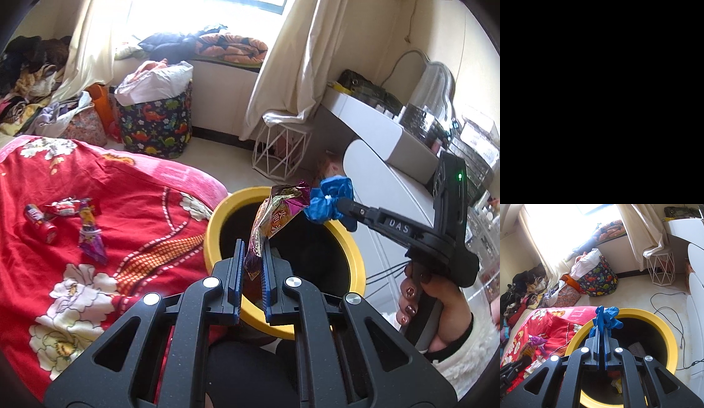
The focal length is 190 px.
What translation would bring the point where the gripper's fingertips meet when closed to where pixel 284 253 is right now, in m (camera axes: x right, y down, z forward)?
(0.082, 0.089, 0.298)

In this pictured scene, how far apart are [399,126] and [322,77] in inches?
30.36

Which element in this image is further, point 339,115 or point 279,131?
point 279,131

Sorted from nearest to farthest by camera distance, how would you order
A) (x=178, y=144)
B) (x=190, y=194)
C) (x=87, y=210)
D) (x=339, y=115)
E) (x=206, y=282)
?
(x=206, y=282) < (x=87, y=210) < (x=190, y=194) < (x=339, y=115) < (x=178, y=144)

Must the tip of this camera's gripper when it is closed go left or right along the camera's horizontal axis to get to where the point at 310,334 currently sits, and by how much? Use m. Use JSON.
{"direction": "right", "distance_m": 0.020}

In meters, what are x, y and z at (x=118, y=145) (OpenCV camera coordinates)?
(-1.001, -0.414, 1.185)

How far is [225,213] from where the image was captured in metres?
0.29

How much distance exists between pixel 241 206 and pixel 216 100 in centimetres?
126.3

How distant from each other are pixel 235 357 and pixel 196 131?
155.4cm

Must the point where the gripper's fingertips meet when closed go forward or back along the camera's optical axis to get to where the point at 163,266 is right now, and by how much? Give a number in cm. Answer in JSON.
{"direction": "forward", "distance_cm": 8.9}

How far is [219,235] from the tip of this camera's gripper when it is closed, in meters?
0.13

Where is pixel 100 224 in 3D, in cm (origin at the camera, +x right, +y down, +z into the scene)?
(-21.8, 3.6, 21.8)

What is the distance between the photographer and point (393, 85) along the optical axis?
912 millimetres

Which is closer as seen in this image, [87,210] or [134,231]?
[87,210]

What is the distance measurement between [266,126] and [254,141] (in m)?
0.22

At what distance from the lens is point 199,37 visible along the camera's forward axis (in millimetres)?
1020

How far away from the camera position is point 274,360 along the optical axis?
0.573 ft

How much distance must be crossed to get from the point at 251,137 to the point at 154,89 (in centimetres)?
78.5

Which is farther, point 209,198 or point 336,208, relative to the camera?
point 209,198

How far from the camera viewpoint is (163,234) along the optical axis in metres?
0.26

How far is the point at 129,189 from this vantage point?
0.28 metres

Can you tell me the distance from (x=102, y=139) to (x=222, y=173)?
998 mm

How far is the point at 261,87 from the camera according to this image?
3.596 feet

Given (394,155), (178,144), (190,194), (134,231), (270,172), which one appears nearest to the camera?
(134,231)

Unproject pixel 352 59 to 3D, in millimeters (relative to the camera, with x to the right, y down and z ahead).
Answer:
(770, -1047, 1003)

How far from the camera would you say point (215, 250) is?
23.2 centimetres

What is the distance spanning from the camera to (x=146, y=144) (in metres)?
1.09
